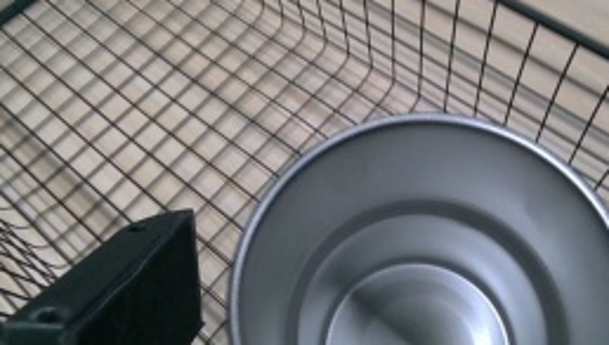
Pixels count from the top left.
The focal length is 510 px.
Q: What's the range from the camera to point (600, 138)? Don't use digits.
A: twenty centimetres
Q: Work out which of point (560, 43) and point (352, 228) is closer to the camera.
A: point (352, 228)
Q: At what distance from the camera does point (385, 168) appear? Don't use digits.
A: twelve centimetres
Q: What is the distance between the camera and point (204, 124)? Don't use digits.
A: twenty-three centimetres
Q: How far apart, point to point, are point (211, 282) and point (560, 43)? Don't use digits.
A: eighteen centimetres
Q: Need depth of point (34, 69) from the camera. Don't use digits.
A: twenty-six centimetres
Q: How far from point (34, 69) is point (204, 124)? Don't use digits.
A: nine centimetres
